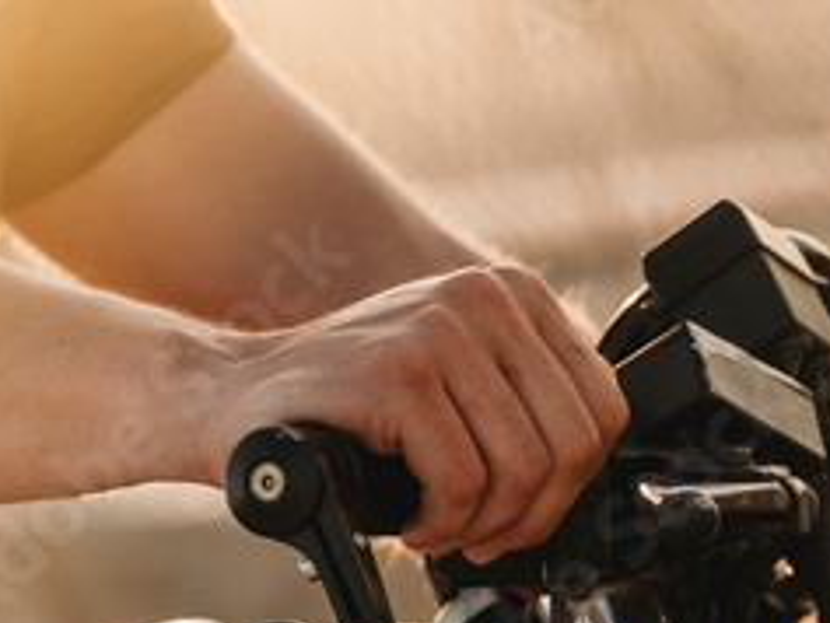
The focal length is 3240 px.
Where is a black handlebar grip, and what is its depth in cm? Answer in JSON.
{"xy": [299, 481], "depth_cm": 115.7}
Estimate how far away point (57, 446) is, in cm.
128.1
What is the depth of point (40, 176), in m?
1.950
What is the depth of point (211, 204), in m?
1.949
